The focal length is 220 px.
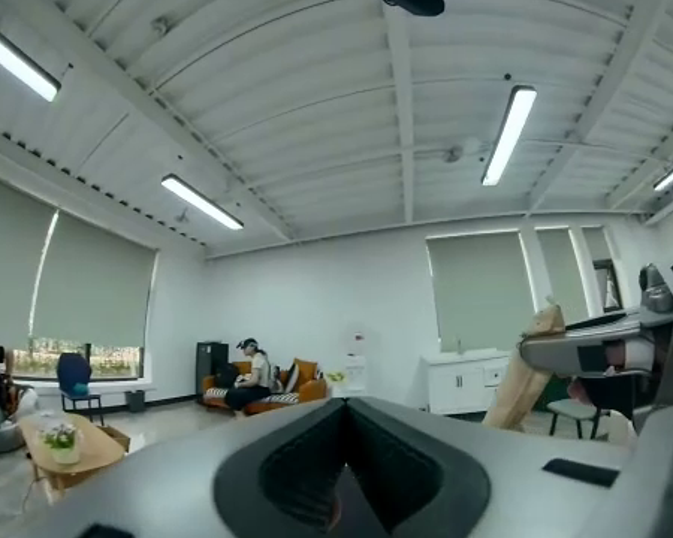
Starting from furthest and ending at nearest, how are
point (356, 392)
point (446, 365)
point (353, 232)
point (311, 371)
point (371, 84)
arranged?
point (353, 232) → point (311, 371) → point (356, 392) → point (446, 365) → point (371, 84)

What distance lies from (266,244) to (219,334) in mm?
1830

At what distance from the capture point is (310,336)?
129.23 inches

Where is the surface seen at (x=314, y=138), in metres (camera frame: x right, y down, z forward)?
(-0.214, -1.253, 2.015)

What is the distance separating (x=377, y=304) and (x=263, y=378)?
6.078 ft

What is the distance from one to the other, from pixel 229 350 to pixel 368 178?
348.7 centimetres

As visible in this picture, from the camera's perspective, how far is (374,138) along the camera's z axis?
6.649 ft

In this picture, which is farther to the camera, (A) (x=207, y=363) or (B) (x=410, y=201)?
(A) (x=207, y=363)

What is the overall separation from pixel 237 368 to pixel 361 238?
283.5 centimetres

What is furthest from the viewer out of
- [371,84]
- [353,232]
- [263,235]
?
[263,235]

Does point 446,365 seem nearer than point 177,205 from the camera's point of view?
Yes

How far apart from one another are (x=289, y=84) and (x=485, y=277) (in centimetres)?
332.1

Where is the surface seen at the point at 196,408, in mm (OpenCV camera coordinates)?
(-2172, 2095, 2788)

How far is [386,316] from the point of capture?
3093 millimetres

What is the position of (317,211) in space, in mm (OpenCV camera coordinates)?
(-275, -842, 3258)

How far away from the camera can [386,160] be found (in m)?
2.314

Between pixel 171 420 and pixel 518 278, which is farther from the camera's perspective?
pixel 518 278

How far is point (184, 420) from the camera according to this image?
2.274 m

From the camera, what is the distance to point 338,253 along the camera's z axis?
3.586 m

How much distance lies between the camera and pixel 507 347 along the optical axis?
2585 millimetres

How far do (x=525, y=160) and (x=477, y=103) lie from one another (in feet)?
3.797

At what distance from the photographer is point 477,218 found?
3194mm

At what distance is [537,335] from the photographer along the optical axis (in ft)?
0.516
